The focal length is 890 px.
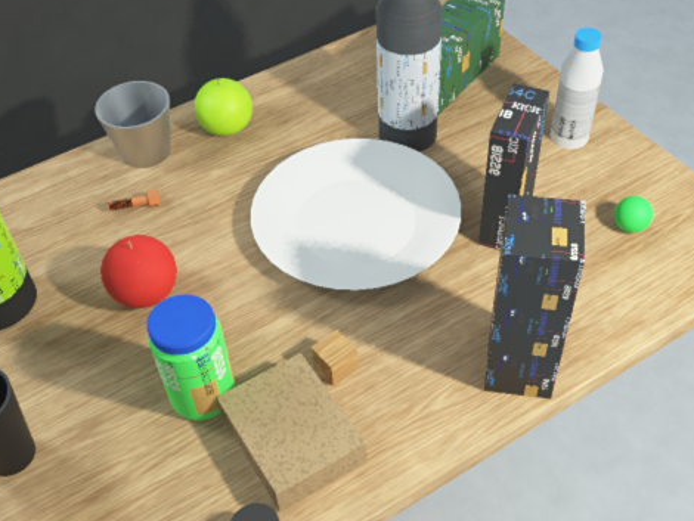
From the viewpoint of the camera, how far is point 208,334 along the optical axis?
805mm

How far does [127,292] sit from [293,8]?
0.723 m

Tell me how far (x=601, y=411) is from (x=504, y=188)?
3.035 feet

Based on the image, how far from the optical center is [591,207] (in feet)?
3.473

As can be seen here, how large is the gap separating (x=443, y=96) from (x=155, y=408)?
55.6 cm

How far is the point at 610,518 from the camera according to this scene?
62.16 inches

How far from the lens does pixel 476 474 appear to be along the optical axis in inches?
64.90

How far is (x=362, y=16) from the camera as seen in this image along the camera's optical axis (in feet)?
5.184

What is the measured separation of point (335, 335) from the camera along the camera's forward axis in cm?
90.9

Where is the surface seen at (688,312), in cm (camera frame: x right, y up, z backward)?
(36.8, -5.6, -95.0)

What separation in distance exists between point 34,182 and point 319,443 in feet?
1.819

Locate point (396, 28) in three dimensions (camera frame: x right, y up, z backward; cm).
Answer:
(5.5, 26.0, -100.0)

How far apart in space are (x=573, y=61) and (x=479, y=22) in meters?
0.167

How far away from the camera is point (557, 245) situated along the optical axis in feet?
2.428

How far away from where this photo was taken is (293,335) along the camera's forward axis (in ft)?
3.126

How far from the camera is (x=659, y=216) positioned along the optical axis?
104.4 centimetres

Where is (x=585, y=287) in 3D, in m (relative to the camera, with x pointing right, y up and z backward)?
(0.264, -0.029, -0.979)
